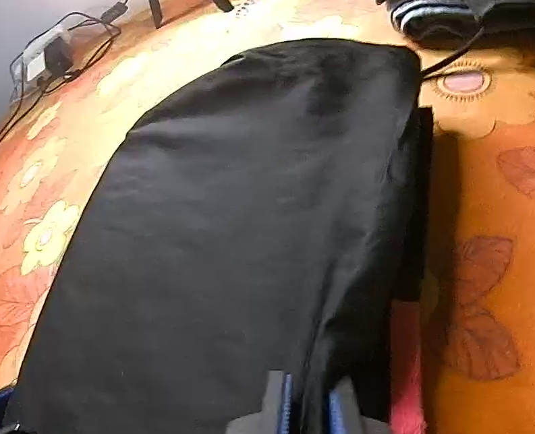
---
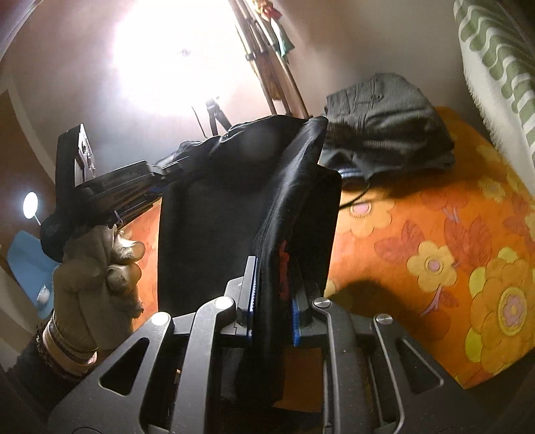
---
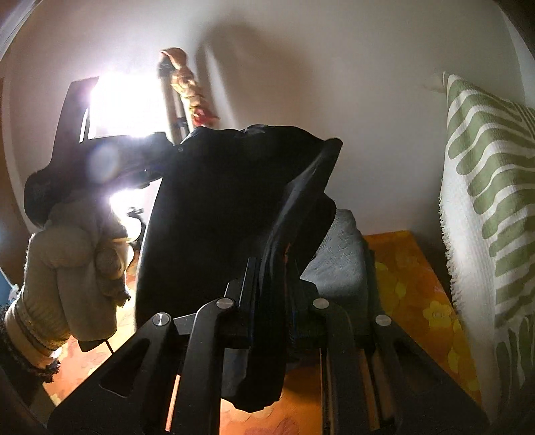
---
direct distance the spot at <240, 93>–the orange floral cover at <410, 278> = 522 mm
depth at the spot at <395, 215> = 447 mm
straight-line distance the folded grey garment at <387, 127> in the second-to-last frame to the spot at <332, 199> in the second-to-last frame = 212 mm
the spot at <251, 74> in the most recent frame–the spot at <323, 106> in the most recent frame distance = 159 mm
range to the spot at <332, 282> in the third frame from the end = 135 mm
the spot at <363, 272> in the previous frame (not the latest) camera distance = 215 mm
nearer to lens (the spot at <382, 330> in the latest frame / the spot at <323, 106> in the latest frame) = The spot at <382, 330> in the latest frame
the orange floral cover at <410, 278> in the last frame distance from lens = 338 mm
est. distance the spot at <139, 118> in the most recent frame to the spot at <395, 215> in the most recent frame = 662 mm
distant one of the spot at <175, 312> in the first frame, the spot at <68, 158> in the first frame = The spot at <68, 158> in the first frame
